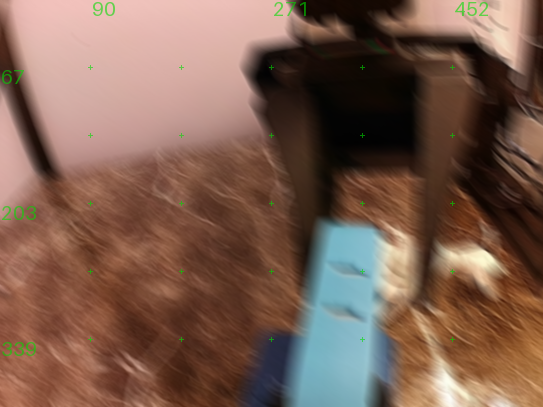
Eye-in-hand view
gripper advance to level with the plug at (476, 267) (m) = 0.144
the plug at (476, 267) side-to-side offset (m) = right 0.143
